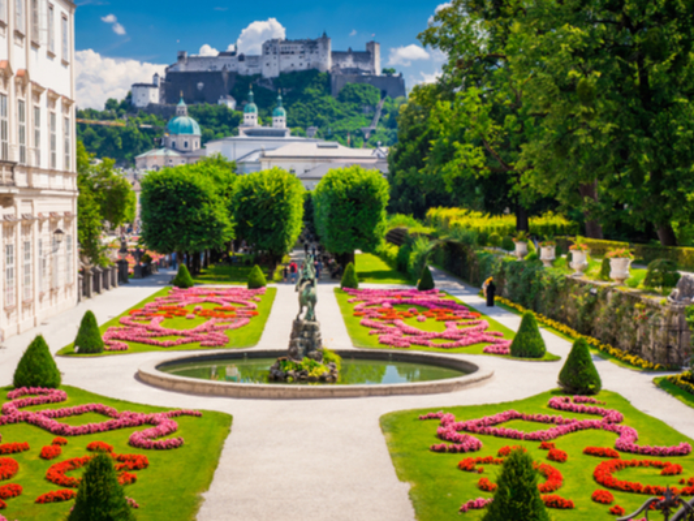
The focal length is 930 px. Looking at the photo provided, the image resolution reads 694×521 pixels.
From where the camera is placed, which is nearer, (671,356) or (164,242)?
(671,356)

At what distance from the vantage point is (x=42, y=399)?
61.4ft

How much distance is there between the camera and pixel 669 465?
1446 centimetres

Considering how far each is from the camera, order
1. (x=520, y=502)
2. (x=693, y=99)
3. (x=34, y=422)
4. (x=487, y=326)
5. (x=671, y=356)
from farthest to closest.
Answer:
(x=693, y=99), (x=487, y=326), (x=671, y=356), (x=34, y=422), (x=520, y=502)

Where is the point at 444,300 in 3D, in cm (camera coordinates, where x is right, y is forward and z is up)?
(415, 3990, -170)

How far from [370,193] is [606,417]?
3828 cm

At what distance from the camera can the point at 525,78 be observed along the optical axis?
45.1 meters

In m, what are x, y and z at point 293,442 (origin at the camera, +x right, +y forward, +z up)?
(-0.93, 16.04, -3.15)

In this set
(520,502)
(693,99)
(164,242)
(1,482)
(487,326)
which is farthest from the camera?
(164,242)

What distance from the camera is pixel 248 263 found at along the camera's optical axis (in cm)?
6524

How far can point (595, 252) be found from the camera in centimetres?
4843

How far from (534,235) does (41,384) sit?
4721 centimetres

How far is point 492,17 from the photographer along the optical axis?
51.2 metres

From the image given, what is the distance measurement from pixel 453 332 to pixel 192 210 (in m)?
25.0

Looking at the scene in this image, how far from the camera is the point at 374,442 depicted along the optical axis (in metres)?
16.2

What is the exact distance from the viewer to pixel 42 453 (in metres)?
14.7

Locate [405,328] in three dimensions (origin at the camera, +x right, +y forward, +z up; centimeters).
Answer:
(194, 3100, -228)

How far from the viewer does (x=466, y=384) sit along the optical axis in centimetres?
2126

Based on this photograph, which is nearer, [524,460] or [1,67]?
[524,460]

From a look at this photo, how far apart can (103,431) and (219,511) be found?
517cm

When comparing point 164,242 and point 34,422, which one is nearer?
point 34,422

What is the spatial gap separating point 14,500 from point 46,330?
1954 centimetres

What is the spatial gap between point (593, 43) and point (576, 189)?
943cm
